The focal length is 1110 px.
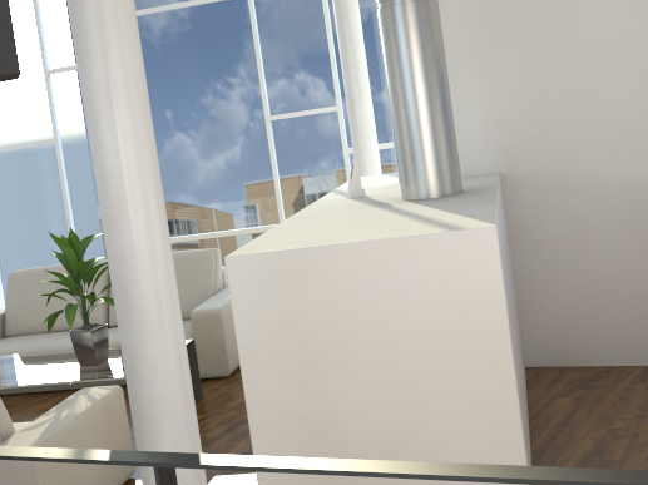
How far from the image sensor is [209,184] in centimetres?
770

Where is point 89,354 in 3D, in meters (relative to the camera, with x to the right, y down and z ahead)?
(-0.99, 0.47, 4.63)

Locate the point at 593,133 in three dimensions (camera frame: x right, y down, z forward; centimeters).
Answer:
(108, -44, 463)

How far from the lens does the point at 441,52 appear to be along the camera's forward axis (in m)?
4.03

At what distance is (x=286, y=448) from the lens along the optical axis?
318 centimetres

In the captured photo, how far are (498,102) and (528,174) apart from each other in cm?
33

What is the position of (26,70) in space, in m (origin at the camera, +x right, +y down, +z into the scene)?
(-2.13, -1.24, 7.80)

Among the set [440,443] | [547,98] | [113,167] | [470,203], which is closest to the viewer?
[113,167]

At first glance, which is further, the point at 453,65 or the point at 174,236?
the point at 174,236

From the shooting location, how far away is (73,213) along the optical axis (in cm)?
789

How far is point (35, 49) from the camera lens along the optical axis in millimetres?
7769

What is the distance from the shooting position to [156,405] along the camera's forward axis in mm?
2466

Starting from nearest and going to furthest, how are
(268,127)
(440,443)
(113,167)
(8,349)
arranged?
(113,167)
(440,443)
(8,349)
(268,127)

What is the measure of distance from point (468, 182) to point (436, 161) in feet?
1.74

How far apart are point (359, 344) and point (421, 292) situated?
23cm

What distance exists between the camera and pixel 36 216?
7938mm

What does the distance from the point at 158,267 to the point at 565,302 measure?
8.91 ft

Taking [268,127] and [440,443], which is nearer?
[440,443]

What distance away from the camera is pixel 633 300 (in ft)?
15.3

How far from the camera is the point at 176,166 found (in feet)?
25.3

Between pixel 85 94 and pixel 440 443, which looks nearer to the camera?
pixel 85 94

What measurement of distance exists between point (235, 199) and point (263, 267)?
4.61 meters

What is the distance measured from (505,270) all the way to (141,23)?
4.81 m
